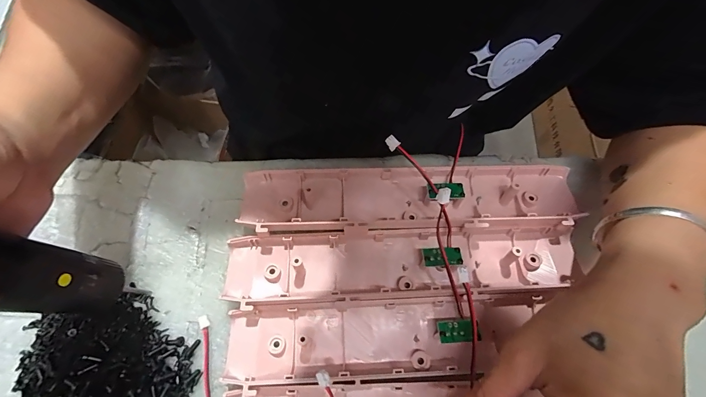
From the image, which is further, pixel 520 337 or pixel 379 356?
pixel 379 356

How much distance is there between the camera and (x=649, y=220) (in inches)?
7.22

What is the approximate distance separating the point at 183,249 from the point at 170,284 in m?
0.029

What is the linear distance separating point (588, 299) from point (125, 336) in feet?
0.981

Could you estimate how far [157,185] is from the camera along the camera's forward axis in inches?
11.14

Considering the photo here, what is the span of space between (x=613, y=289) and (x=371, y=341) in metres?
0.158

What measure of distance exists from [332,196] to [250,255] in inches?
3.25

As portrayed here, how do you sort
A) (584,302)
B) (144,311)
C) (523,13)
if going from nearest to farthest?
(584,302) < (144,311) < (523,13)

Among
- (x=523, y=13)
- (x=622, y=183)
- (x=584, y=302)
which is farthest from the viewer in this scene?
(x=523, y=13)

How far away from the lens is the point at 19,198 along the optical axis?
0.518 ft

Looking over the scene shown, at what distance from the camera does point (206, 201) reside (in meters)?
0.280

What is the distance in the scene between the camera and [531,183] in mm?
285

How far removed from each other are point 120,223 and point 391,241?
22.4cm

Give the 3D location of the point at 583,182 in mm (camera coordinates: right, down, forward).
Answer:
(204, -14, 289)

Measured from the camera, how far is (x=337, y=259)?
0.266 meters

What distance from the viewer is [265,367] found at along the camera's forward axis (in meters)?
0.237

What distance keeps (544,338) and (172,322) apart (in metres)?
0.253

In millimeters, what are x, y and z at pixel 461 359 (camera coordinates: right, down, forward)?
(80, 118, 238)

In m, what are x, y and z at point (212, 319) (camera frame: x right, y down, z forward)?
(-0.109, 0.094, 0.253)

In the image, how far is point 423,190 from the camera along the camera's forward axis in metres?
0.281

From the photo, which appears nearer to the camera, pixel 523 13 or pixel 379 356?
pixel 379 356

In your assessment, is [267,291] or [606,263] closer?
[606,263]

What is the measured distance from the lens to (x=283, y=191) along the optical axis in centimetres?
27.9
